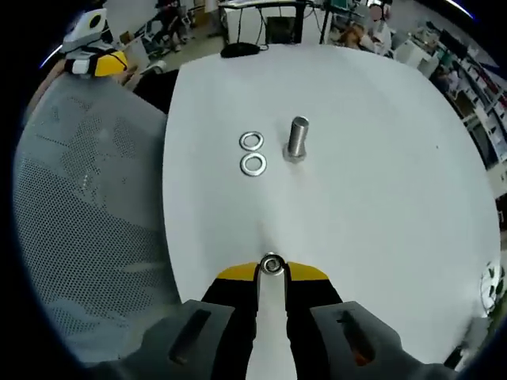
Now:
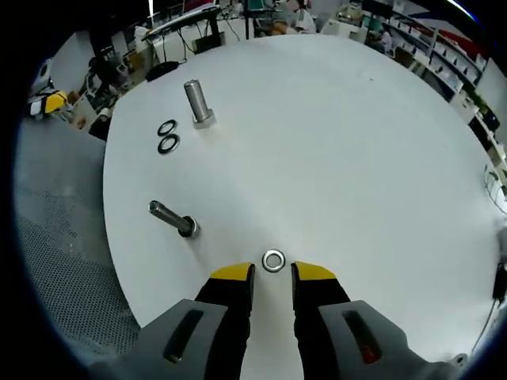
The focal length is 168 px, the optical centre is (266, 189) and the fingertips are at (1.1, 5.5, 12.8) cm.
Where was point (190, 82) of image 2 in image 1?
[300, 124]
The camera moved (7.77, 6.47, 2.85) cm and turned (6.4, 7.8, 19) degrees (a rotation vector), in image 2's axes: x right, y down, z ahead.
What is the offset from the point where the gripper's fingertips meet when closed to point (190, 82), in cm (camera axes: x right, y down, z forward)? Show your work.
Same point in image 1: (300, 124)
Lens distortion: too large to triangulate
Depth by eye: about 14.8 cm
Right of the camera: about -8.6 cm
Down from the camera: about -12.1 cm
Offset = (right, down, depth) - fingertips = (-8.6, -12.1, 14.8) - (1.1, 5.5, 12.8) = (-9.7, -17.6, 2.0) cm
Is that point where the fingertips would close? no
